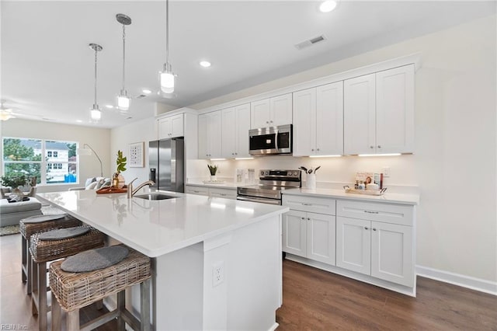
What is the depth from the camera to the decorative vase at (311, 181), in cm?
317.6
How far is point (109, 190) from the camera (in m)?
2.609
